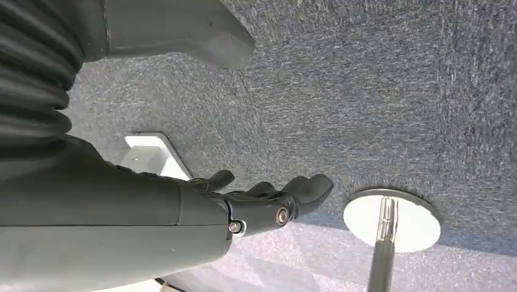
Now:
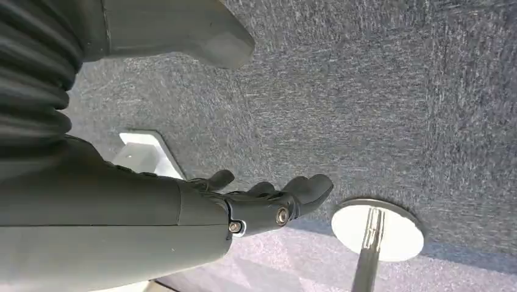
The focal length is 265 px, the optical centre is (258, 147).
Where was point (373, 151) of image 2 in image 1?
[383, 139]
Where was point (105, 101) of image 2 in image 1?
[109, 105]
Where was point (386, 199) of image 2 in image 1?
[399, 188]
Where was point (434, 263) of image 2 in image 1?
[452, 251]
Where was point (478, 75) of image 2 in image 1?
[492, 50]
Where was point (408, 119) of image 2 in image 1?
[419, 103]
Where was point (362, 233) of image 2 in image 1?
[376, 225]
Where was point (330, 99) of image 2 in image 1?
[337, 87]
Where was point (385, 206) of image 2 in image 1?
[398, 195]
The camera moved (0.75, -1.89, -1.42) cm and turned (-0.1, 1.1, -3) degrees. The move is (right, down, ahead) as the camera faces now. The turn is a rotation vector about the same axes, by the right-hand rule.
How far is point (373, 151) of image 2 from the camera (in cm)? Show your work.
In image 1: (383, 139)
Lens distortion: small
Without the rotation = (383, 139) rotated by (0.1, -1.1, 3) degrees = (377, 145)
Shift in y = 145 - 151 = -6 px, too small to triangulate
Depth ~ 76.6 cm
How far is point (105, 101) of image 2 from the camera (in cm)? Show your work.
In image 1: (109, 105)
Lens distortion: small
Without the rotation = (109, 105) rotated by (0.1, -1.1, 3) degrees = (105, 96)
Shift in y = 96 - 101 = -5 px, too small to triangulate
Depth ~ 119.7 cm
